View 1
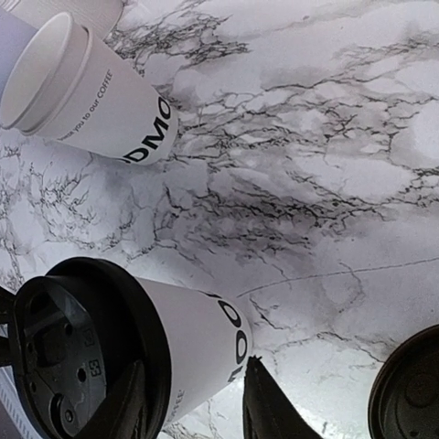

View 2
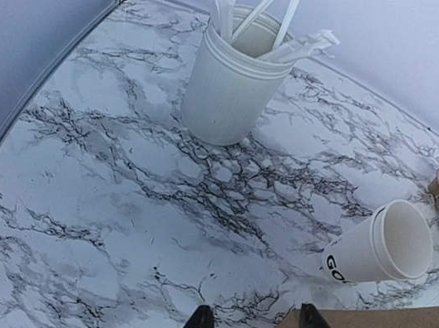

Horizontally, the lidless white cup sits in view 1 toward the left.
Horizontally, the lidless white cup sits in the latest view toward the right.
